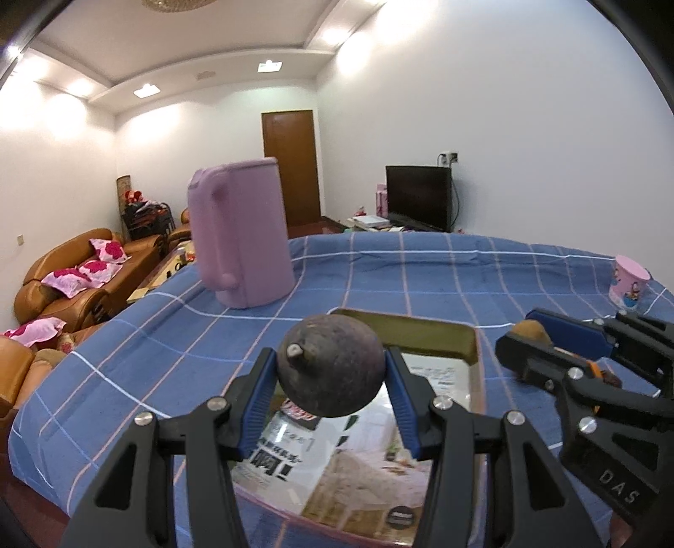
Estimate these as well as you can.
[request] How far from the camera would you say the spot at pixel (419,151) is? In cm, please. Number only.
[reply] 176.1
[request] distance from camera to the spot at pixel (392,161)? In cm, please. Number only.
[reply] 214.8
[request] What's the distance to the tin tray at (421,333) from the camera position? In cm, please. Number only.
[reply] 24.2
[request] The spot at pixel (483,130) and the tin tray at (421,333): distance? In cm, please. Number only.
[reply] 155.7
[request] Nearer to camera: the spot at pixel (349,197), or the dark purple round fruit at (331,366)?
[reply] dark purple round fruit at (331,366)
[request] How far is the spot at pixel (263,469) from me, looking through this camera? In cm, please. Number only.
[reply] 14.5
[request] the spot at pixel (483,130) vs the spot at pixel (431,95), which is further away
[reply] spot at pixel (431,95)
[request] depth of the spot at pixel (518,392)
In cm, please. Number only.
[reply] 18.2
